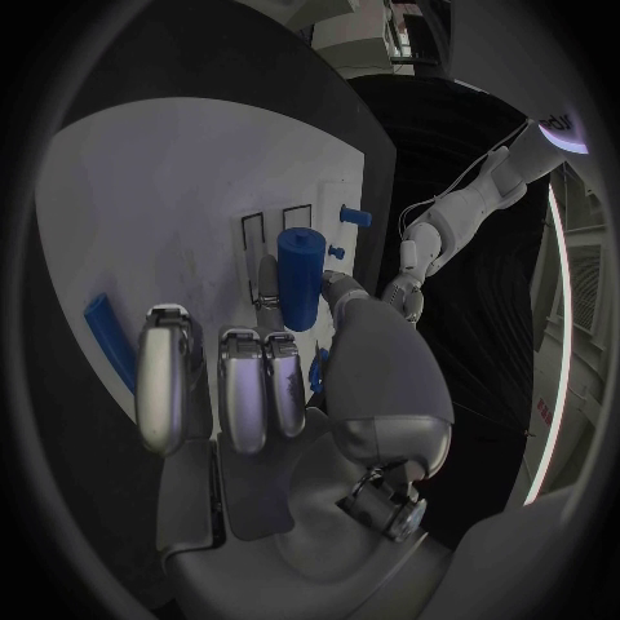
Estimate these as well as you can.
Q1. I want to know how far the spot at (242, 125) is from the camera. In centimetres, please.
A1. 9.1

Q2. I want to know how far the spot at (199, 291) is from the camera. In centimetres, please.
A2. 10.5

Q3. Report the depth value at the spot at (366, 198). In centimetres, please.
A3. 32.4

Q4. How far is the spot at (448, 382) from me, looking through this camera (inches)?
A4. 28.4

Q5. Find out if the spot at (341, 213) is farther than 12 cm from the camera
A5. Yes

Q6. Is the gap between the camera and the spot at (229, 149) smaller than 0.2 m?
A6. Yes

